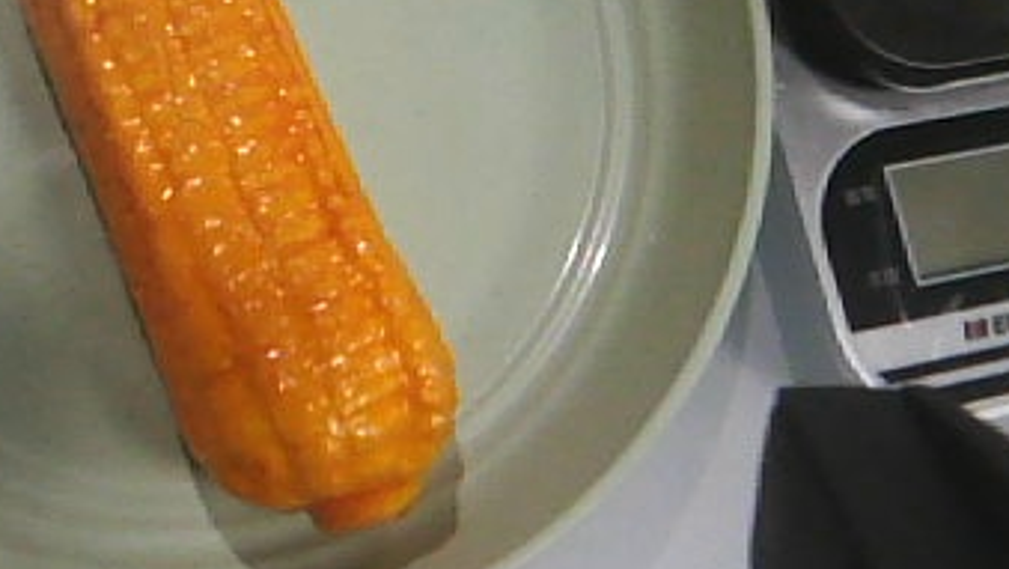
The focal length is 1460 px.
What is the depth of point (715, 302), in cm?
23.8
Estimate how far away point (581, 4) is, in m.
0.269
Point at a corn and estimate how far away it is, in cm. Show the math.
Position in the image: (299, 353)
Edges: (89, 179), (312, 72)
Apparent size = √((312 − 89)² + (179 − 72)²) = 247 px
True size ≈ 3.7 cm
Distance = focal length × true size ÷ apparent size = 1460 × 3.7 ÷ 247 = 21.9 cm
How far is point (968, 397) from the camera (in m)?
0.249
